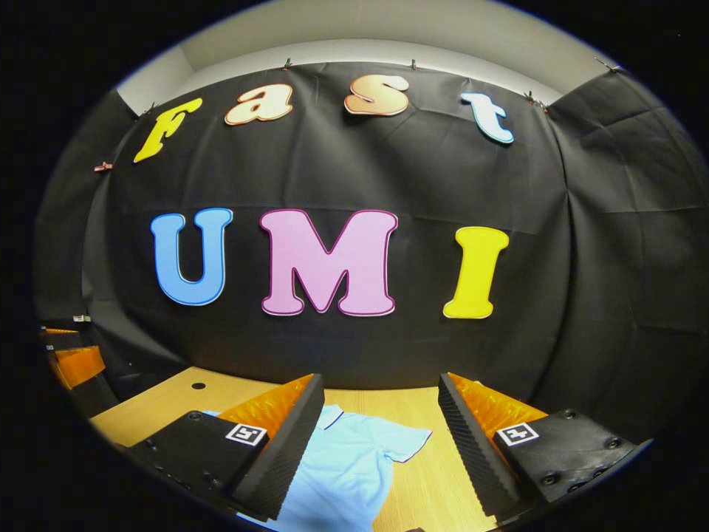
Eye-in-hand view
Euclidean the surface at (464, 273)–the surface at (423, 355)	31.2 cm
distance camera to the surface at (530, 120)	61.7 cm
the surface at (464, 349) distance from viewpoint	65.1 cm
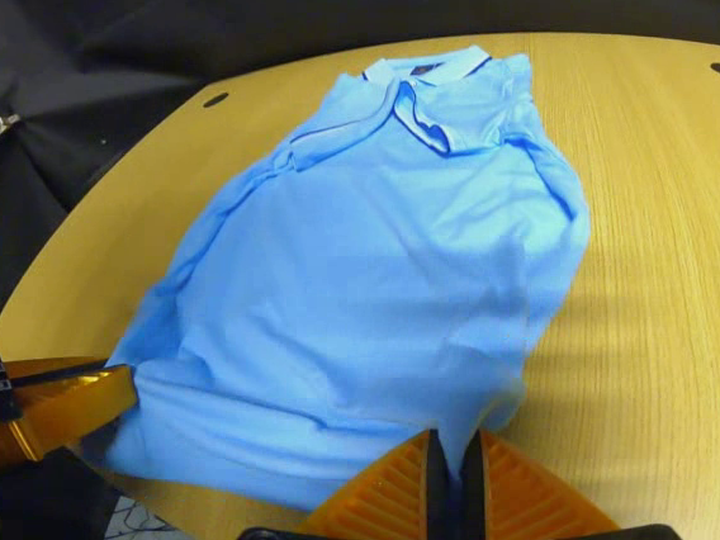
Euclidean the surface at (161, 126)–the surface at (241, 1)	32.7 cm
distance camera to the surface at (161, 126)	73.8 cm
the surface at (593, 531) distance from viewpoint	6.7 cm
